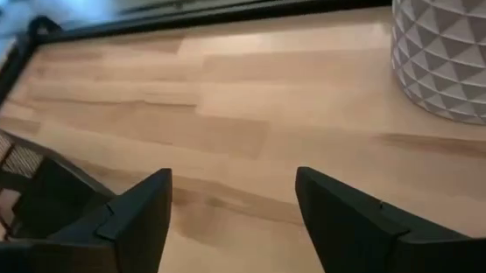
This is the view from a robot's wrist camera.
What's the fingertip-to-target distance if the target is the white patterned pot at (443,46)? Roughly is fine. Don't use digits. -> one hundred fifty-two millimetres
